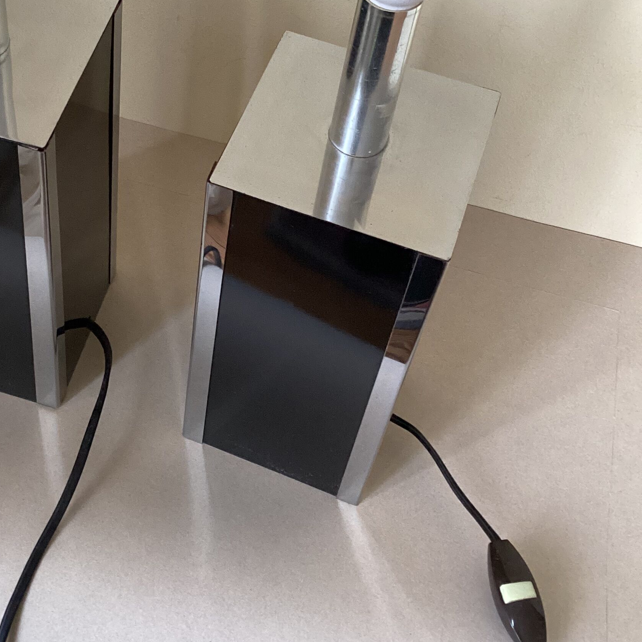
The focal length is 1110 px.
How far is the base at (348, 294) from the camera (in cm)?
55.6
